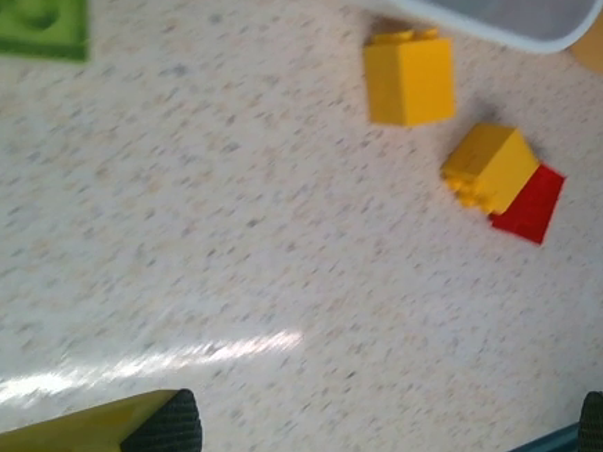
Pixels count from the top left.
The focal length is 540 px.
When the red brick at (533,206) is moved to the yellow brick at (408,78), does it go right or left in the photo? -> Left.
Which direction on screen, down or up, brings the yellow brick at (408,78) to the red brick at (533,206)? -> Down.
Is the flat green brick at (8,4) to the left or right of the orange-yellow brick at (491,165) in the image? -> Left.
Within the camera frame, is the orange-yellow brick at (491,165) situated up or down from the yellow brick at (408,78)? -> Down.
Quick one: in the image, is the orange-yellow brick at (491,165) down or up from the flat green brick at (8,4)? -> Down.
